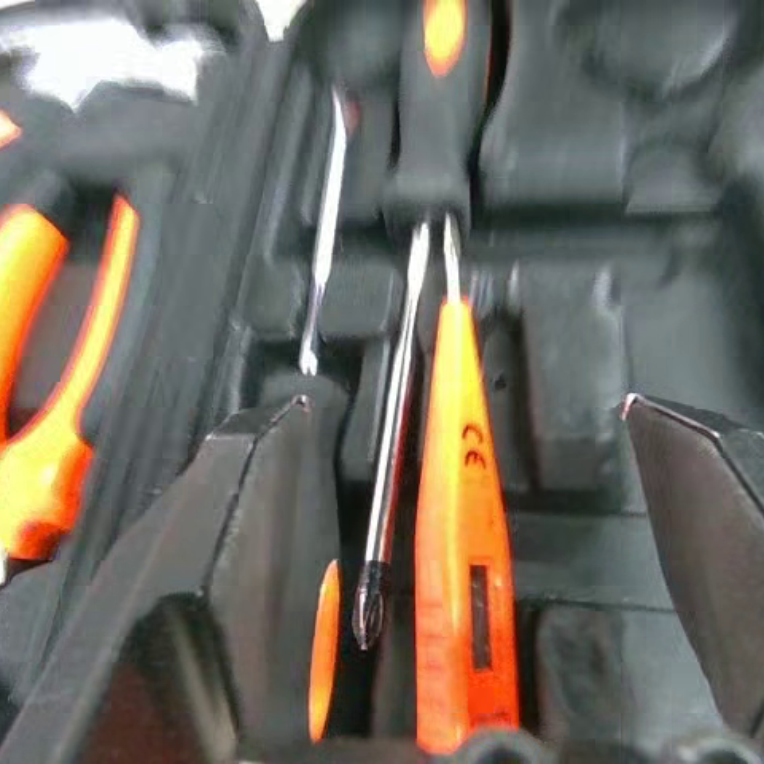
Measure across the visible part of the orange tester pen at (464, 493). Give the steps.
Real size ≈ 1.5 cm
Opposite edges: (417, 495), (501, 492)
Size in pixels = √((501 − 417)² + (495 − 492)²) = 84 px
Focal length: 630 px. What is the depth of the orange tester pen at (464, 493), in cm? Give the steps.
Distance from the camera = focal length × real size ÷ size in pixels = 630 × 1.5 ÷ 84 = 11.2 cm
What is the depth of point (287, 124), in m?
0.171
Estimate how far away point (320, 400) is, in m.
0.132
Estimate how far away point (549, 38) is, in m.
0.168
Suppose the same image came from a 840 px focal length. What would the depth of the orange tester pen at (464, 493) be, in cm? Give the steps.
Distance from the camera = focal length × real size ÷ size in pixels = 840 × 1.5 ÷ 84 = 15.0 cm
